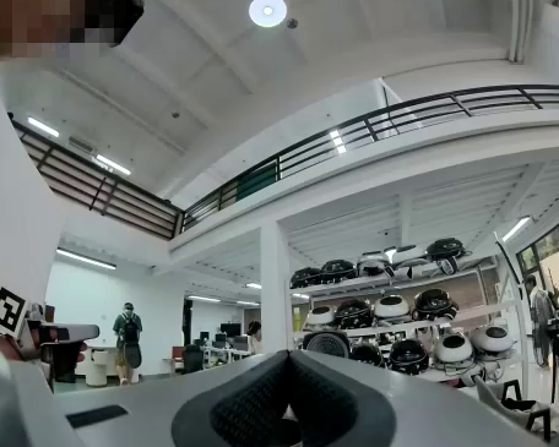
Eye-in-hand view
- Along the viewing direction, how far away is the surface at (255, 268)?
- approx. 14.4 feet
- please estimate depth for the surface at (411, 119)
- approx. 6.6 feet
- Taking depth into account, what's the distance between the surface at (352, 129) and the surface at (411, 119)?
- approx. 2.6 feet
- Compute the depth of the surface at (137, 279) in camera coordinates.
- approx. 12.3 feet
